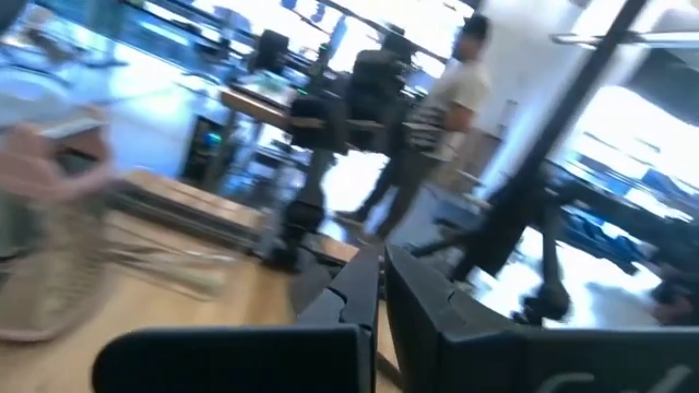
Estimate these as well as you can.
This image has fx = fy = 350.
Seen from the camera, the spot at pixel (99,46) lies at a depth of 400 cm.
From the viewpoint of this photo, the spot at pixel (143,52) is 424 cm away.
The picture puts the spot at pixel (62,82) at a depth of 307 cm.
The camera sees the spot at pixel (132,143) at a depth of 265 cm.
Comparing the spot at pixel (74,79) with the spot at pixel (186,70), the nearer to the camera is the spot at pixel (74,79).
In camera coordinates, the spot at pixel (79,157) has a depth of 42 cm.
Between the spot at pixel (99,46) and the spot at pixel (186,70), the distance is 92 cm.
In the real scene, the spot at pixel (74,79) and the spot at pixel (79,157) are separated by 375 cm, point to point.
